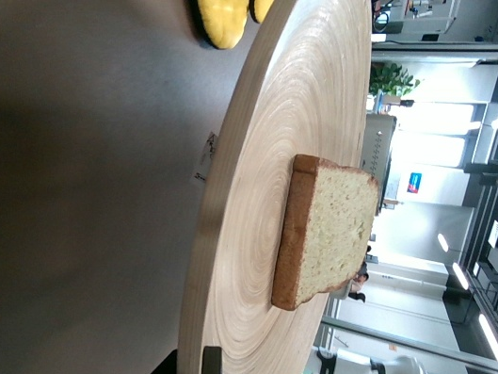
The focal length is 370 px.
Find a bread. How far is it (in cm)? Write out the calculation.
Pixel: (332, 198)
Endpoints: (316, 293), (338, 166)
Size in pixels = √((338 - 316)² + (293 - 166)²) = 129 px
Physical size ≈ 9.4 cm
Distance = focal length · physical size / size in pixels = 370 · 9.4 / 129 = 27.0 cm
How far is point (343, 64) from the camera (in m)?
0.244
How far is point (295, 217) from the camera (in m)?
0.244
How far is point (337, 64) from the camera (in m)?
0.238
